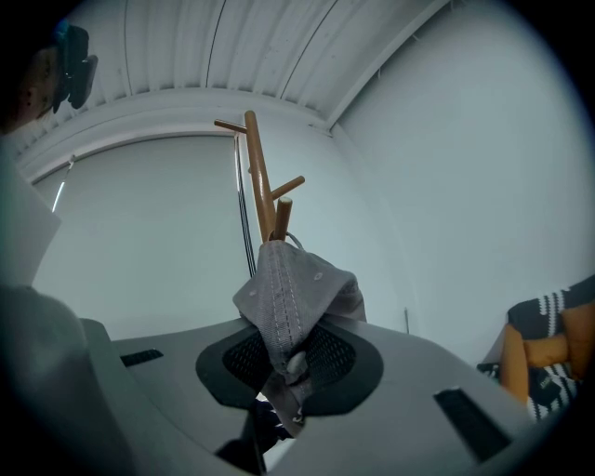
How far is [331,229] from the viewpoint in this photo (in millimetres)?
825

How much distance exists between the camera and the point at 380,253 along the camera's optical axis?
962 millimetres

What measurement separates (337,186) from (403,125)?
2.366 feet

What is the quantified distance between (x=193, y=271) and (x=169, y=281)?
0.145 meters

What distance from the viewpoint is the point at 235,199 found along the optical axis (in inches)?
33.75

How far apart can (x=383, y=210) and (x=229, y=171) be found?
120.7 centimetres

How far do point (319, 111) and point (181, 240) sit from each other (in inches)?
67.35

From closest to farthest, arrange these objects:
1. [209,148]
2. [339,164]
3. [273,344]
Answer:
[273,344] < [209,148] < [339,164]

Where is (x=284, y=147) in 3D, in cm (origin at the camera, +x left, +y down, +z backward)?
(10.1, -65.5, -90.9)

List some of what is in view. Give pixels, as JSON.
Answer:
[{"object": "cap", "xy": [290, 302]}]

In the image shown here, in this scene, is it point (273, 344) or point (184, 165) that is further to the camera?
point (184, 165)

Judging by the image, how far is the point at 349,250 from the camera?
2.724 feet

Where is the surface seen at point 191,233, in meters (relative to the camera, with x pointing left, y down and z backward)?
(0.602, -0.024, -0.688)

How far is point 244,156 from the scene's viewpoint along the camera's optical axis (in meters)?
0.802

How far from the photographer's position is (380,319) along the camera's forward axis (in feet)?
2.502

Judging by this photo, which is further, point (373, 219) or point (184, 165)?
point (373, 219)

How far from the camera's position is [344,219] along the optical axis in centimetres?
90.6

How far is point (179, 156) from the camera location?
2.482ft
